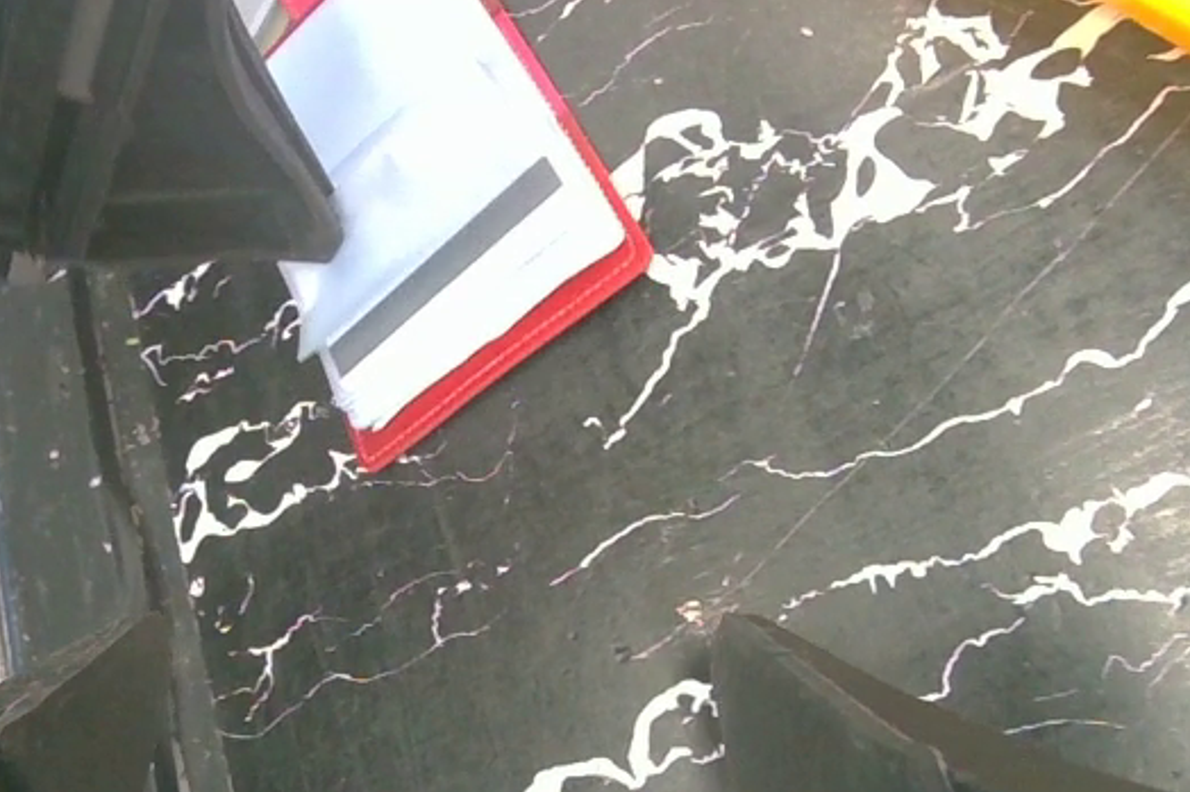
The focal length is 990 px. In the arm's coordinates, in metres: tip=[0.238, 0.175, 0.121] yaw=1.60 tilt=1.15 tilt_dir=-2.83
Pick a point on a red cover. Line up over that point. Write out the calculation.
Red cover: at (507, 352)
Spot straight below the gripper: (673, 659)
Error right in the image ≈ -0.039 m
Error up in the image ≈ 0.083 m
Image right, in the arm's axes = (cos(yaw), sin(yaw)) = (cos(1.60), sin(1.60)) = (-0.029, 1.000)
Image up, in the arm's axes = (-sin(yaw), cos(yaw)) = (-1.000, -0.029)
Move = error right * image right + error up * image up = -0.039 * (-0.029, 1.000) + 0.083 * (-1.000, -0.029) = (-0.082, -0.041) m
Target = tip + move = (0.238, 0.175) + (-0.082, -0.041) = (0.156, 0.134) m
Length of the move = sqrt((-0.082)^2 + (-0.041)^2) = 0.092 m
Lined up before moving (within 0.02 m)? 0.092 >= 0.02, so no
